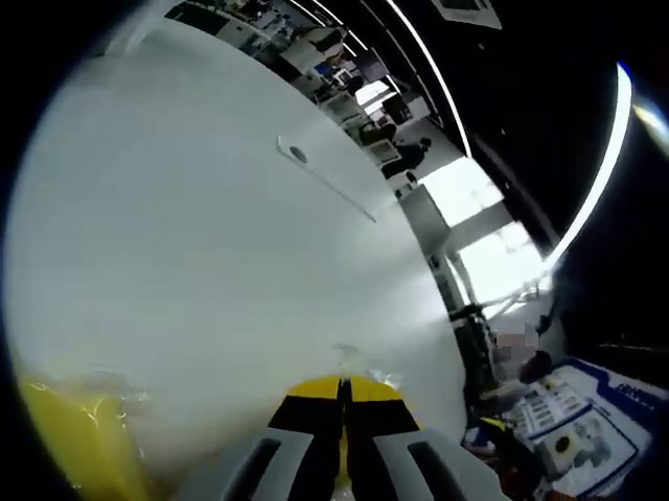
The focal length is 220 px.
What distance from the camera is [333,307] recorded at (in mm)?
233

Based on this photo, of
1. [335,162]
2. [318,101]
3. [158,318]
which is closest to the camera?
[158,318]

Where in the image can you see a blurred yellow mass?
(73,438)

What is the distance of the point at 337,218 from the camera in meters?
0.341

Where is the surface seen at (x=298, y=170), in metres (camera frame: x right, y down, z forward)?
(-0.073, -0.158, 0.309)

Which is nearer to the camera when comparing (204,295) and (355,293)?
(204,295)

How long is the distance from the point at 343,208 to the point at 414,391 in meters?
0.327

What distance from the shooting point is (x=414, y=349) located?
1.181ft

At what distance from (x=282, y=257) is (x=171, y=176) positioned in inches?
5.09

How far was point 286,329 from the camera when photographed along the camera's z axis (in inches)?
6.65

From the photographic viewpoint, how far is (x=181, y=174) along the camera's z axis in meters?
0.134

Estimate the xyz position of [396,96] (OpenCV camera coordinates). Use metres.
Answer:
(0.760, -2.661, 2.481)

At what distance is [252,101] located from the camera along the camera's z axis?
288 millimetres

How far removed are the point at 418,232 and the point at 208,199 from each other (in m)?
1.435

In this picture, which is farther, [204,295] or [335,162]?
[335,162]

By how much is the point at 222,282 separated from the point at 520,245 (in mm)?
5089

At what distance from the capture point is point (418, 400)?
0.949ft

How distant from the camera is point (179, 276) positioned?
11.1 cm
